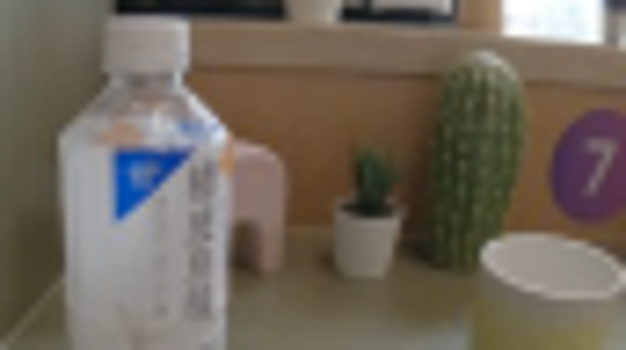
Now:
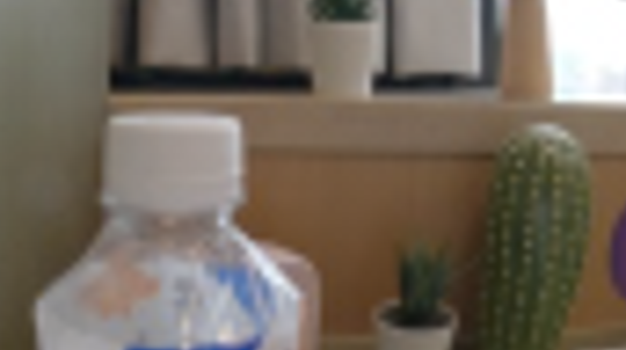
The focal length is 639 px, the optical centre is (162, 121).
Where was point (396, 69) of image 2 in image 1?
[372, 3]
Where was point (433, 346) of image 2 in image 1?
[382, 235]
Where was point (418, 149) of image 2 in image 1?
[375, 70]
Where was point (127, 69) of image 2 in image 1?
out of view
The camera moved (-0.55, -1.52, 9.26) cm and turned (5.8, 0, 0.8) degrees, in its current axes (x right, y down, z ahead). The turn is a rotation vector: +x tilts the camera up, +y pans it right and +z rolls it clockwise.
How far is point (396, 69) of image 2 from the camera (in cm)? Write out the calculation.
In image 1: (372, 3)
Lens distortion: too large to triangulate
Depth by eye: about 75.6 cm
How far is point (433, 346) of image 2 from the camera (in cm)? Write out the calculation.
In image 1: (382, 235)
Lens distortion: too large to triangulate
Depth by eye: about 38.3 cm
